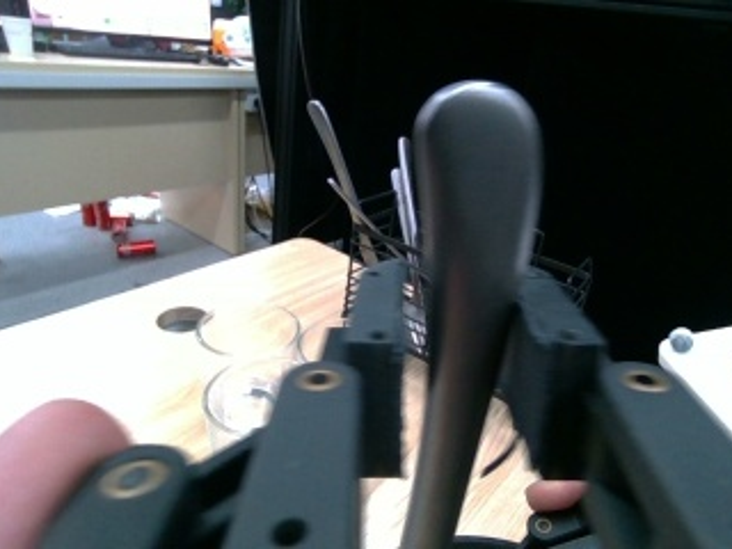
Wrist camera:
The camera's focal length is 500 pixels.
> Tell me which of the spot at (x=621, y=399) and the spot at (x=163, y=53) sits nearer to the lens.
Looks like the spot at (x=621, y=399).
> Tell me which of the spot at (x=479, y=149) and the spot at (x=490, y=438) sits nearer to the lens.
Looks like the spot at (x=479, y=149).
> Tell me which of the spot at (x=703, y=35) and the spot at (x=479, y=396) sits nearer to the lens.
Looks like the spot at (x=479, y=396).
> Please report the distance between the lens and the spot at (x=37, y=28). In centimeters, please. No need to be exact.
Close to 168 centimeters.
